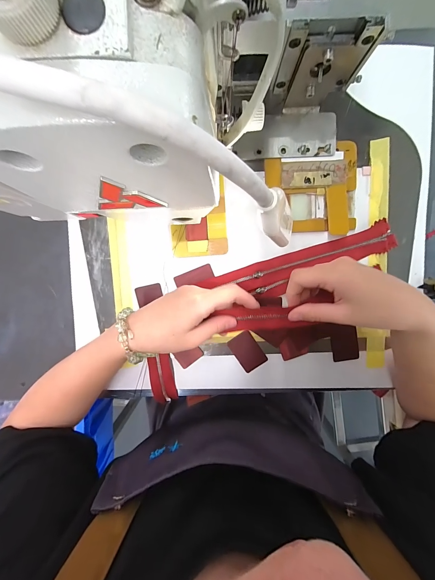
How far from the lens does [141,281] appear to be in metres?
0.34

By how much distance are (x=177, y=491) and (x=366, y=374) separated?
0.27 meters

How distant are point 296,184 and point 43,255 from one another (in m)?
0.34

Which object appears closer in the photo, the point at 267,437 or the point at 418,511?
the point at 418,511

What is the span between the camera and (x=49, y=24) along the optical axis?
74mm

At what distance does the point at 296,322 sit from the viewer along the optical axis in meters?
0.28

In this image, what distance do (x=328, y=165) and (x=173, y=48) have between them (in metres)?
0.29

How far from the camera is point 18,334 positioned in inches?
13.99

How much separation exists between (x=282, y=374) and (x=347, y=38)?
0.36 meters

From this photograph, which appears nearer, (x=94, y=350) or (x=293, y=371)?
(x=94, y=350)

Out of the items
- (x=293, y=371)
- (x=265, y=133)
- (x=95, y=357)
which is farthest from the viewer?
(x=293, y=371)

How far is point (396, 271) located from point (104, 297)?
390 millimetres

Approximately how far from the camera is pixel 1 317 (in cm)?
35.3

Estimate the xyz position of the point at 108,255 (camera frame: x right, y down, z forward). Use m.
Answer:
(-0.146, -0.047, 0.343)

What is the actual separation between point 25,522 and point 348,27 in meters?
0.48

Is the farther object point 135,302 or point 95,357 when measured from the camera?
point 135,302

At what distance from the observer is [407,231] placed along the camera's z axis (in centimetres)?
33.6

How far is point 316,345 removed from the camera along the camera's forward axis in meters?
0.35

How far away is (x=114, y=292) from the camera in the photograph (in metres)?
0.35

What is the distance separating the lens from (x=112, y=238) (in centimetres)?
34.0

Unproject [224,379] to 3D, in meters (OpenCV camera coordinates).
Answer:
(0.009, 0.127, 0.365)

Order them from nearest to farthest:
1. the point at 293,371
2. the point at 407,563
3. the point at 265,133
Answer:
the point at 407,563, the point at 265,133, the point at 293,371

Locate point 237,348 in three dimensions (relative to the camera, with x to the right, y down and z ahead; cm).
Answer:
(2.8, 7.9, 35.1)
